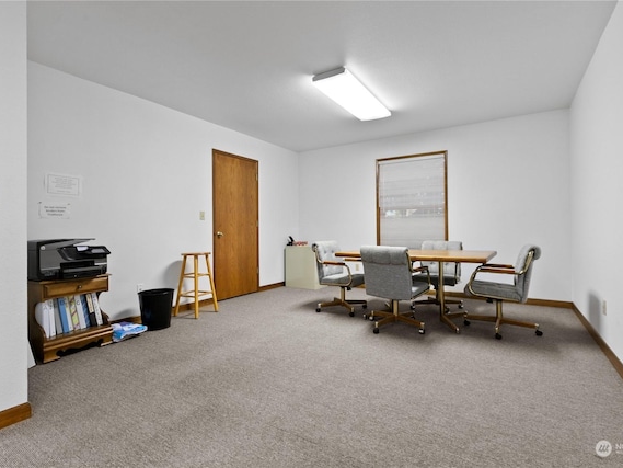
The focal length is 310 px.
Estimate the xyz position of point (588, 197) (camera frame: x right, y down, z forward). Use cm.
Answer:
(281, -37, 301)

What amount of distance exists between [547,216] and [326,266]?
315cm

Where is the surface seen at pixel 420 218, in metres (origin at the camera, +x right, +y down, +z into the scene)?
(1.86, -0.26, 5.17)

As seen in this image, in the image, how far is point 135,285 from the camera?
3.78m

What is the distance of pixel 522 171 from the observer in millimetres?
4301

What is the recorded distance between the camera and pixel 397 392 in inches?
78.5

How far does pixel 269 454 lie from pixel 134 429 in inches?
31.1

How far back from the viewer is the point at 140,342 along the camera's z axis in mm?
3121

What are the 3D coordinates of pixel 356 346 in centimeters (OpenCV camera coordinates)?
(42, 103, 282)

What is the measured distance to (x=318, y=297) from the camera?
496 cm

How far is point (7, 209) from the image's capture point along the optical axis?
5.91ft

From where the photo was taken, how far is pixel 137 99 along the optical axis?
12.6 feet

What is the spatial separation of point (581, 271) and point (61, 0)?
534 centimetres

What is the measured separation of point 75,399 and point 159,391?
50 centimetres

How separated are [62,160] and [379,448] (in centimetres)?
374

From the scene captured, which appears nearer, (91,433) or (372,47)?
(91,433)

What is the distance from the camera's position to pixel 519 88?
3443mm

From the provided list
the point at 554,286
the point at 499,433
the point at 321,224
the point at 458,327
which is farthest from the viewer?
the point at 321,224

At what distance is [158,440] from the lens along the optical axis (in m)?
1.62

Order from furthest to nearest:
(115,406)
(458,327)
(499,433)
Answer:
1. (458,327)
2. (115,406)
3. (499,433)

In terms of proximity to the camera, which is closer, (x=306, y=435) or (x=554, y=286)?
(x=306, y=435)

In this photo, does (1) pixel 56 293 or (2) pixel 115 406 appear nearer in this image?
(2) pixel 115 406

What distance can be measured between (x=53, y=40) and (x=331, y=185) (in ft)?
14.1
